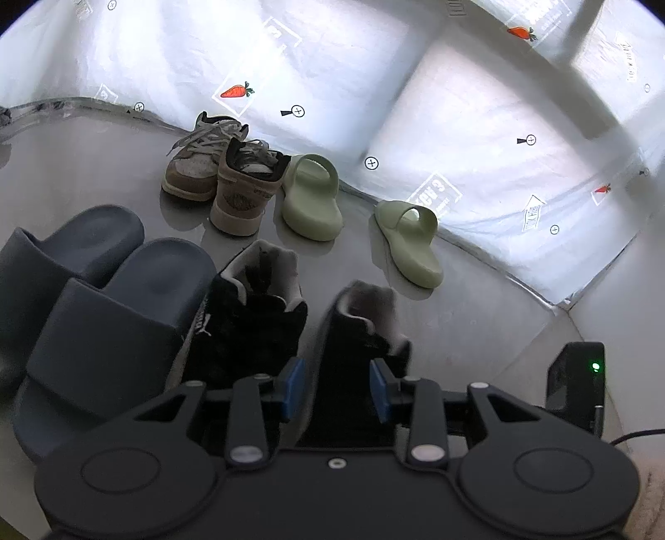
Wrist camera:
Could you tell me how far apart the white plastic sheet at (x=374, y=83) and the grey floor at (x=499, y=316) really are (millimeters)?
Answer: 545 mm
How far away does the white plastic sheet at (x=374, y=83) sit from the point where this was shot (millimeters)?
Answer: 506 mm
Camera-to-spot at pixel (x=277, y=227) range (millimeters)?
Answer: 461 mm
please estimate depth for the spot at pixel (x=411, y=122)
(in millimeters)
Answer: 554 mm
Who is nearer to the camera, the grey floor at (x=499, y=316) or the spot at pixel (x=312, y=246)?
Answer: the spot at pixel (x=312, y=246)
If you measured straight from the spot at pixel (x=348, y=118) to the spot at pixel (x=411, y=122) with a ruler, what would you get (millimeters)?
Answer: 128 mm
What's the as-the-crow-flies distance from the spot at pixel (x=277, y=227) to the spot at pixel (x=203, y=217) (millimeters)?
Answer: 114 mm
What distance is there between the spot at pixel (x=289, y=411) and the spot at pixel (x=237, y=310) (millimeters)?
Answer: 122 mm
